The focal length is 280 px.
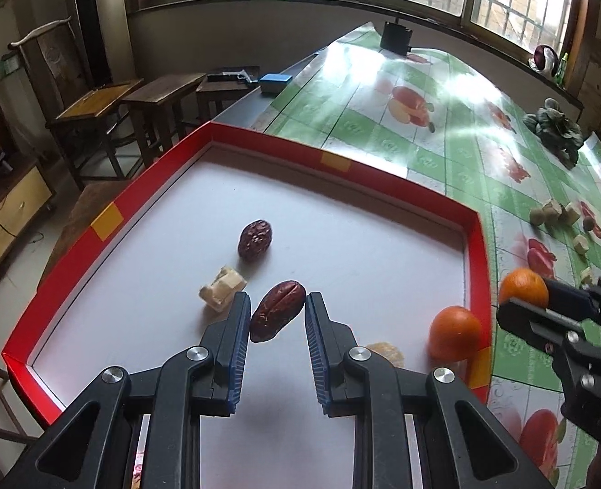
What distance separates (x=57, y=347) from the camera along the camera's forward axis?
0.122 metres

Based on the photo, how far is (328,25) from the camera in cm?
104.6

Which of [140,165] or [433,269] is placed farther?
[140,165]

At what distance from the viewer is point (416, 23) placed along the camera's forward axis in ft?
2.975

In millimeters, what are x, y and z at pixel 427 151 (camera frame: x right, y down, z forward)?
(161, -114, 314)

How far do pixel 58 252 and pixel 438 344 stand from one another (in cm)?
73.4

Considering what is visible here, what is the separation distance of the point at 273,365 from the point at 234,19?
1.609 meters

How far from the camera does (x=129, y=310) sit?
0.148 metres

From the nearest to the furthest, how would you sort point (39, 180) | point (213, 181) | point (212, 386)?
point (212, 386)
point (213, 181)
point (39, 180)

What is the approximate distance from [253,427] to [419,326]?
0.118 m

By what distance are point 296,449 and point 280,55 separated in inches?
61.13

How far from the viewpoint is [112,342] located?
0.134 meters

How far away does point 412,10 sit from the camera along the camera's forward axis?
0.929 m

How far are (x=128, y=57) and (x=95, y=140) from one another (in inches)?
22.51

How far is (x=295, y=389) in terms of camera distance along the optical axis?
136mm

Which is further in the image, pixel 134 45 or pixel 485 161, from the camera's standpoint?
pixel 134 45

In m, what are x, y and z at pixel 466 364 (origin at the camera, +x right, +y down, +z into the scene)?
(0.108, 0.077, 0.146)

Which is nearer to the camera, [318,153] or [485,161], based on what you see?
[318,153]

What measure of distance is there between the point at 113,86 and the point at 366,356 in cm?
168.6

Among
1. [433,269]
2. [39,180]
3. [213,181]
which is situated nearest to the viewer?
[433,269]

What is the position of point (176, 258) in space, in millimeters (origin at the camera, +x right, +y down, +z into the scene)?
(-83, 10, 176)

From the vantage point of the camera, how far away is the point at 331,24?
1041mm

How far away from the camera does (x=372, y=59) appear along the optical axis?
380mm
